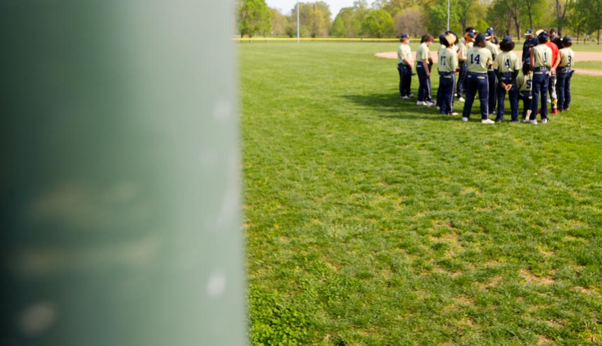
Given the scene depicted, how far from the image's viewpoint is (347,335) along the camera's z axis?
14.6 ft

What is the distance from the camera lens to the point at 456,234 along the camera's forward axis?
6535 millimetres

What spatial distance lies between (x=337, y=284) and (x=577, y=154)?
22.4 feet

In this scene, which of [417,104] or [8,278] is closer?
[8,278]

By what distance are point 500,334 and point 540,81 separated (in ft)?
30.4

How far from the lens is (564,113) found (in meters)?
14.2

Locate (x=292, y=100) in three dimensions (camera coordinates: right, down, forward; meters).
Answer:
(-0.29, -2.36, 18.09)

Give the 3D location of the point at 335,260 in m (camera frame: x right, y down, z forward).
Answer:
(0.36, 0.92, 5.84)

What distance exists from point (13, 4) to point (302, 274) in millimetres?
5193

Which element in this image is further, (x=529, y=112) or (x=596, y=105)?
(x=596, y=105)

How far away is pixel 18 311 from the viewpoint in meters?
0.47

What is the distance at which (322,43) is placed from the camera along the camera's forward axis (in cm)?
7604

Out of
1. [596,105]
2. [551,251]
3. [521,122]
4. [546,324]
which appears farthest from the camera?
[596,105]

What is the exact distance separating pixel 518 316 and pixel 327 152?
6.26 metres

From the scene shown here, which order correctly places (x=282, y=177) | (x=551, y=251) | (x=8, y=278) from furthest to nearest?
1. (x=282, y=177)
2. (x=551, y=251)
3. (x=8, y=278)

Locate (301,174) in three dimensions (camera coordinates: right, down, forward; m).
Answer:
(0.01, 0.03, 9.16)

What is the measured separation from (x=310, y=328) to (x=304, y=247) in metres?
1.68

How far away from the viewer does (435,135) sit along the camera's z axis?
38.9 feet

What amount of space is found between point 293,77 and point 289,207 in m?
18.5

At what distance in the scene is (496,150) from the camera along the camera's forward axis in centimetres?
1043

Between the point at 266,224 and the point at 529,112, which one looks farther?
the point at 529,112

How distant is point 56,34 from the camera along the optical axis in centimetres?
45

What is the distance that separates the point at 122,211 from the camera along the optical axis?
48 cm
